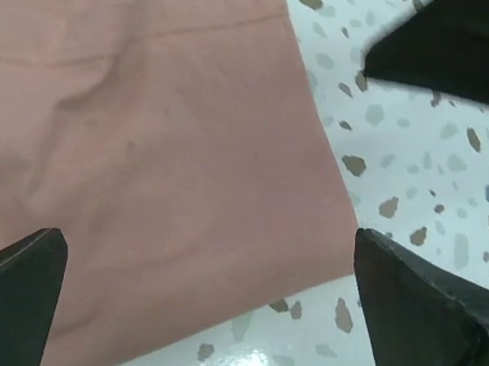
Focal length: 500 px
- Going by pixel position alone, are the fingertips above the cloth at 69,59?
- No.
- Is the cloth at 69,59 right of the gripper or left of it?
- Left.
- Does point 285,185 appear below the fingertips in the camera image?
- No.
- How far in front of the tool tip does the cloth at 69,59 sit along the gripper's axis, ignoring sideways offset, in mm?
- 145 mm.
